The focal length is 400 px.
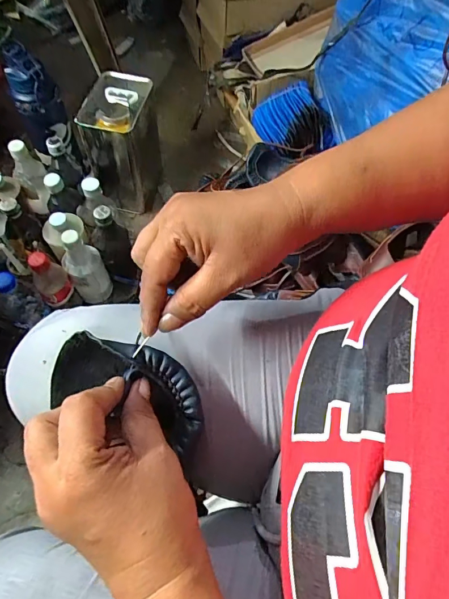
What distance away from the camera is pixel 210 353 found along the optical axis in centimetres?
31.3

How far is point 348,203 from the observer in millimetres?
254

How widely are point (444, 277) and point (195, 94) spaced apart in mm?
1155

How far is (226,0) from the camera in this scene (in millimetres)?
848

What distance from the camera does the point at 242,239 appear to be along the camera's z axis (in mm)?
239

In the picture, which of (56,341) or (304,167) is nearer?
(304,167)

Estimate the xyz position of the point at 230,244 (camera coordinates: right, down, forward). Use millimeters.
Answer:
(4, -33, 240)

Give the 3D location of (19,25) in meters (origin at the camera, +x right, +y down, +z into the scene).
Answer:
(-0.610, -0.814, 1.203)

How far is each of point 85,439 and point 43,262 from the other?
1.663 feet

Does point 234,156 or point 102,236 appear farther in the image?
point 234,156

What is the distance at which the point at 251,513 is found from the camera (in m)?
0.343

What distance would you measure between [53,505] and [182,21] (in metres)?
1.292

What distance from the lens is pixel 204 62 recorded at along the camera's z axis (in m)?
1.078

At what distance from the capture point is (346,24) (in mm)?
645

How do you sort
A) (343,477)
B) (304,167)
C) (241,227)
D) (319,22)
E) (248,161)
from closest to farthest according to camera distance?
(343,477) → (241,227) → (304,167) → (248,161) → (319,22)

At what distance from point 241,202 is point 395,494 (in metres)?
0.170

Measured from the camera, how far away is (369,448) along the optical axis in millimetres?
180

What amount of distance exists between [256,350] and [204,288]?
0.085m

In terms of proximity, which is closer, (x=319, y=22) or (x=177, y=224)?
(x=177, y=224)

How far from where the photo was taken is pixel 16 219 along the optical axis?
0.710 m

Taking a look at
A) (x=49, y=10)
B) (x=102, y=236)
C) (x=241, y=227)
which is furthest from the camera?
(x=49, y=10)

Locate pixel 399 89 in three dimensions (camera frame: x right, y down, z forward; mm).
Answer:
(250, -299, 577)

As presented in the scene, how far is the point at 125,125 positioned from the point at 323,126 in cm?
36.8
